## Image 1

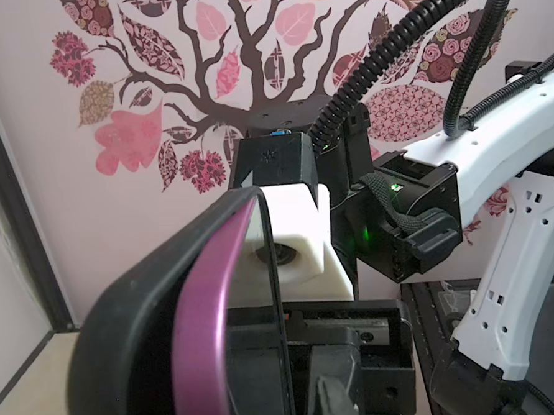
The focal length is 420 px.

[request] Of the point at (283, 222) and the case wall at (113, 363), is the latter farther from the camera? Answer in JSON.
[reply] {"estimate": false}
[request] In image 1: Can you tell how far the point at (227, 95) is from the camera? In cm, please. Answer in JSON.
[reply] {"estimate_cm": 69.5}
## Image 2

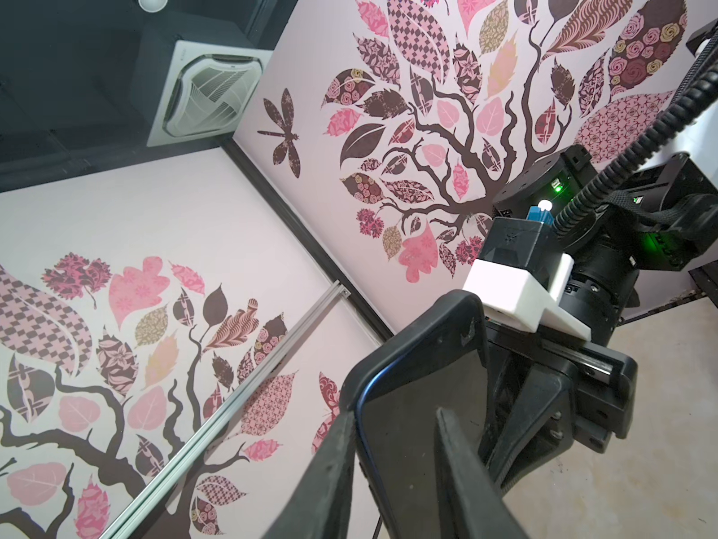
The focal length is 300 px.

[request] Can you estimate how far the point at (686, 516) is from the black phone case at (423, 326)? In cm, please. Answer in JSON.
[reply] {"estimate_cm": 48.8}
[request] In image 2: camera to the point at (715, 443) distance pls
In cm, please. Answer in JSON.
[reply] {"estimate_cm": 34.4}
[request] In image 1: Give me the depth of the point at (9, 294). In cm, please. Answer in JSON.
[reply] {"estimate_cm": 83.6}
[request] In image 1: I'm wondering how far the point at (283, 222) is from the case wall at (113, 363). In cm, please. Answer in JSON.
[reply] {"estimate_cm": 8.3}
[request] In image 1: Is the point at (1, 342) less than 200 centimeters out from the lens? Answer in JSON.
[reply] {"estimate": true}
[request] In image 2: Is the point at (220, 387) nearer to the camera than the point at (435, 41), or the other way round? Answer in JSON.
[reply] {"estimate": "point at (435, 41)"}
